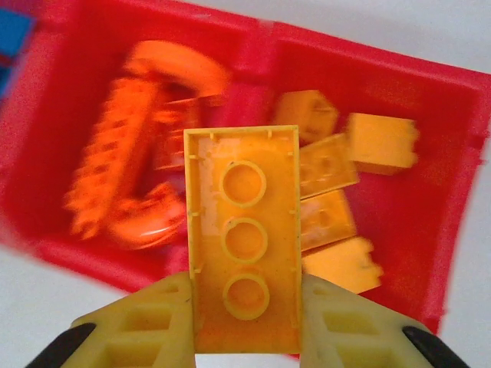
If the arm picks up objects in order from the right of the image to the left, which does it grab first, the small yellow plastic brick at x=380, y=139 or the yellow lego at x=242, y=192?
1: the small yellow plastic brick
2: the yellow lego
Answer:
1
Suppose the small yellow plastic brick at x=380, y=139 were placed in the yellow lego at x=242, y=192's spot. Would it appear larger in the camera image than it does now?
1: yes
2: no
Answer:
1
Asked which side of the small yellow plastic brick at x=380, y=139 the yellow lego at x=242, y=192 is on, which answer would be a lie, right or left?
1: left
2: right
Answer:
2
If the arm drove the camera straight at either of the small yellow plastic brick at x=380, y=139 or the yellow lego at x=242, y=192 at the same speed, which would leave more time to stop before impact?
1: the small yellow plastic brick
2: the yellow lego
Answer:
1
If arms enter from the left and right edges of the photo and the nearer arm always does the grasp, should the right arm take the red tray at x=410, y=211?
1: no
2: yes
Answer:
2
